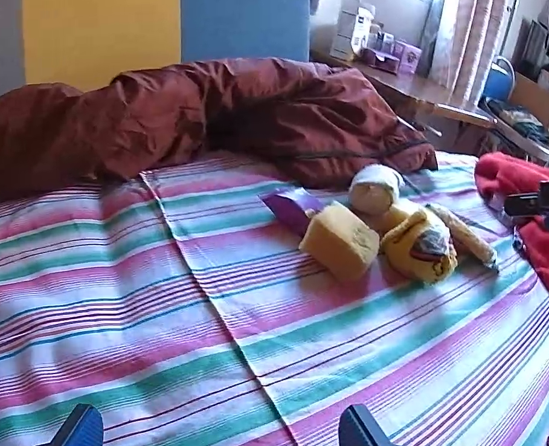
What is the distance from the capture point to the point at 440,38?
138.8cm

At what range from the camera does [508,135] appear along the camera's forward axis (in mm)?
1522

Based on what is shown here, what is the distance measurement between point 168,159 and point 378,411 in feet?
1.090

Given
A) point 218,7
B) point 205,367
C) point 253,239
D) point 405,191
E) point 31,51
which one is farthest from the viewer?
point 218,7

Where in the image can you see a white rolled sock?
[374, 187]

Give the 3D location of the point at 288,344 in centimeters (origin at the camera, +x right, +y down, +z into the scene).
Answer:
(1.1, 8.4, 24.9)

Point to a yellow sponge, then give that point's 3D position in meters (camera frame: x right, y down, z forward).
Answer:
(341, 241), at (0.055, 0.014, 0.302)

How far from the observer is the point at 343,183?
1.498 ft

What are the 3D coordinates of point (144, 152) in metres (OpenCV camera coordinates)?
(-0.133, -0.078, 0.368)

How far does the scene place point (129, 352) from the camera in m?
0.216

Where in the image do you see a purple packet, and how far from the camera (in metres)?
[293,208], 0.355 metres

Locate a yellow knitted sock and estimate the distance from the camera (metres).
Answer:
(420, 247), 0.316 metres

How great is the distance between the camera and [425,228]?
32.3 cm

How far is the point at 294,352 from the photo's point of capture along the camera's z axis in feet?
0.802

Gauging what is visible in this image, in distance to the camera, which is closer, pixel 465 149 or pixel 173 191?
pixel 173 191

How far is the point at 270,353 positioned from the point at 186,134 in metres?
0.275

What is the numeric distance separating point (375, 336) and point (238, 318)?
0.109m

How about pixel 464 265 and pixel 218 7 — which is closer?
pixel 464 265

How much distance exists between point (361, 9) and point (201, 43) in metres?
0.613

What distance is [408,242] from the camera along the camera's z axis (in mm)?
327

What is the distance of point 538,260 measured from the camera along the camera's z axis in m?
0.433
